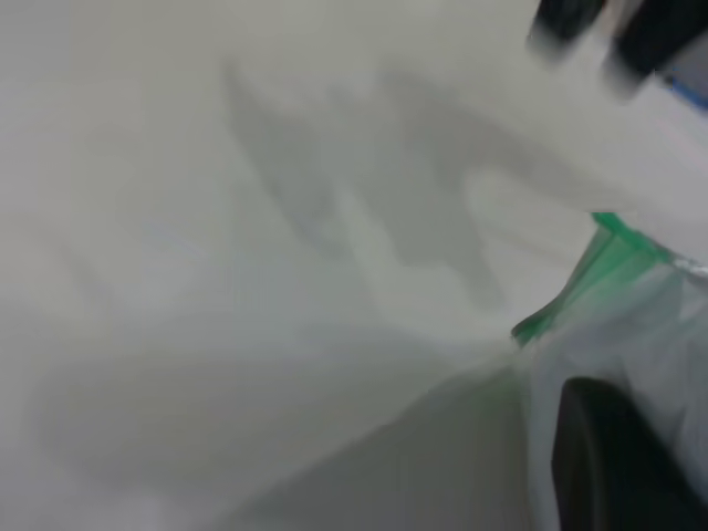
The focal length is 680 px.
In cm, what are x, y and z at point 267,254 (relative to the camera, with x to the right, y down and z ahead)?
(-3.4, -0.7, 24.3)

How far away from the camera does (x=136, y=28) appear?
0.28 metres

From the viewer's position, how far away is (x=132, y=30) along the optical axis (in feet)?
0.90

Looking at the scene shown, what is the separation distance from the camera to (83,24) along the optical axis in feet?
0.87

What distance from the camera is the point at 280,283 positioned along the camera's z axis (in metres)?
0.24

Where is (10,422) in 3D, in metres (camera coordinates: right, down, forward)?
(-0.088, 0.037, 0.172)

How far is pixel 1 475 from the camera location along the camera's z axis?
164 millimetres

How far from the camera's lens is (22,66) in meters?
0.24

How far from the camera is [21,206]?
0.690ft

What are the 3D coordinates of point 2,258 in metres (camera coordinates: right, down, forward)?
(-0.103, -0.004, 0.196)

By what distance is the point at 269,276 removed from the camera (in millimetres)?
239

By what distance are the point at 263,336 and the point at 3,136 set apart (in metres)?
0.11

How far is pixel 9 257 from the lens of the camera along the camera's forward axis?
198mm
